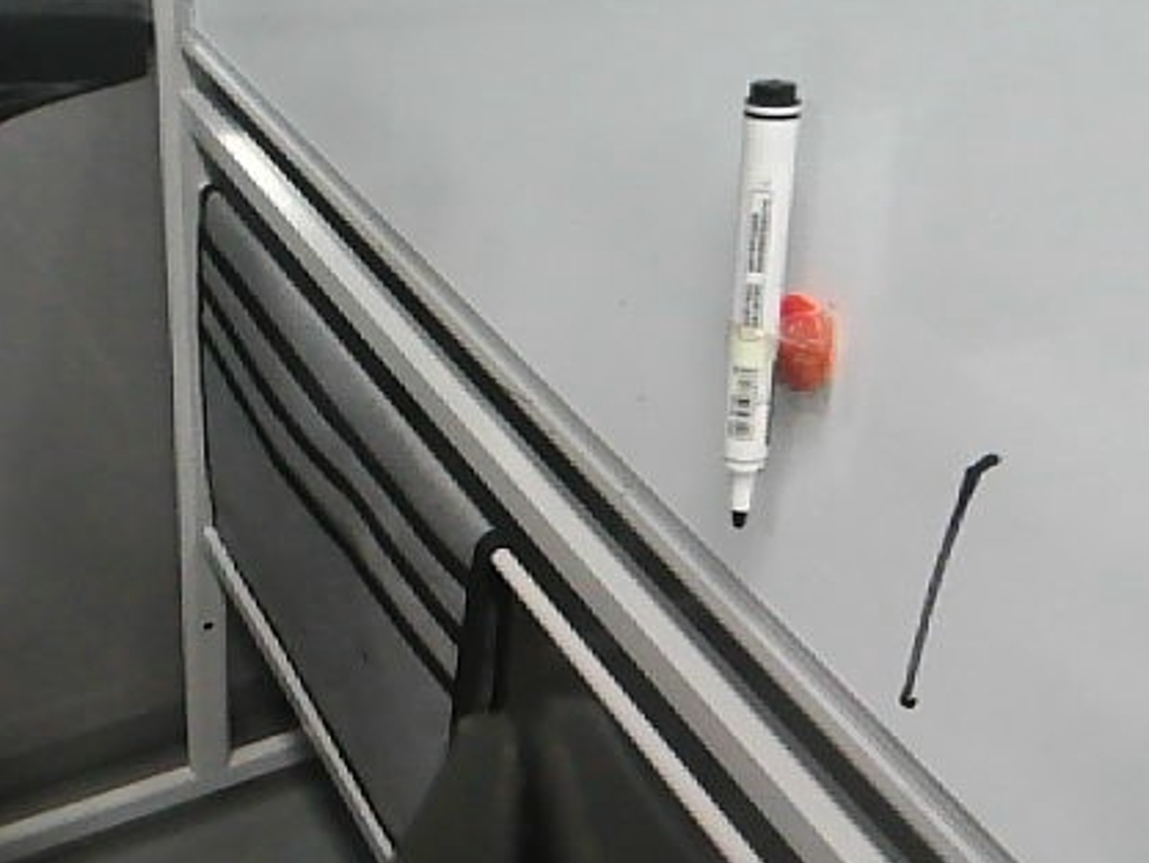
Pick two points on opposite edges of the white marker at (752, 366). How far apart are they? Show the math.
Physical size: about 14.7 cm
Edges: (740, 525), (775, 80)
Apparent size = sqrt((775 - 740)^2 + (525 - 80)^2) = 446 px
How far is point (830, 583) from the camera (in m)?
0.421
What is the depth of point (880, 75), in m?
0.361
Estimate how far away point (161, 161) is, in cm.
97.6
